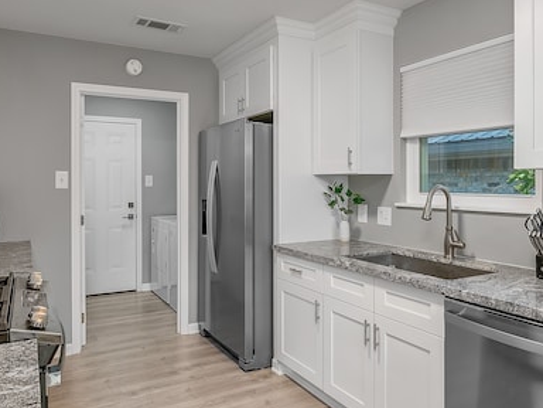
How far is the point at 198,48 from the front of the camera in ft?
12.1

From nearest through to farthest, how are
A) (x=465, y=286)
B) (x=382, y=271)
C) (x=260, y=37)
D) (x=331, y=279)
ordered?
(x=465, y=286) < (x=382, y=271) < (x=331, y=279) < (x=260, y=37)

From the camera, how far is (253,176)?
315 cm

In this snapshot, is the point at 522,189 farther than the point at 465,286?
Yes

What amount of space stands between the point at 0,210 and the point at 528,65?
331cm

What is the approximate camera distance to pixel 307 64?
10.7ft

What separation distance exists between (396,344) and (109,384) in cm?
186

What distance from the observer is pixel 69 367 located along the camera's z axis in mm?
3178

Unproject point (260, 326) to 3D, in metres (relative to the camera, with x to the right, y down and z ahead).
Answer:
(-0.08, 0.86, 3.23)

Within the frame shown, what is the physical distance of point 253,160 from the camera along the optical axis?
3.15 meters

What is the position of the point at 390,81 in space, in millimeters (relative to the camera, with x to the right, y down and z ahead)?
(778, -801, 3008)

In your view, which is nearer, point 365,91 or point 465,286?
point 465,286

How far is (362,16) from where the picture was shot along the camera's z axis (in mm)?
2851

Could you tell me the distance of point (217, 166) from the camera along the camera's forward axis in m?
3.50

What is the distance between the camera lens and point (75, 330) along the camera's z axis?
3446 mm

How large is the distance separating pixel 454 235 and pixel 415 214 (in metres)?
0.36

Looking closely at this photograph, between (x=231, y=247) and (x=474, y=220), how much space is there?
5.38 ft

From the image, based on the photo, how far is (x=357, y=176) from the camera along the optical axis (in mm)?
3370

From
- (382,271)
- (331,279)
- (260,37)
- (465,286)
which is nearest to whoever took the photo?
(465,286)

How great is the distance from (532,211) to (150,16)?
2.53m

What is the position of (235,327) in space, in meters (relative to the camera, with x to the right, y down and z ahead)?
(-0.26, 0.89, 3.31)

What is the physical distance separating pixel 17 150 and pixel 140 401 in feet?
6.45

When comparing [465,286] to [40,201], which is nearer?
[465,286]
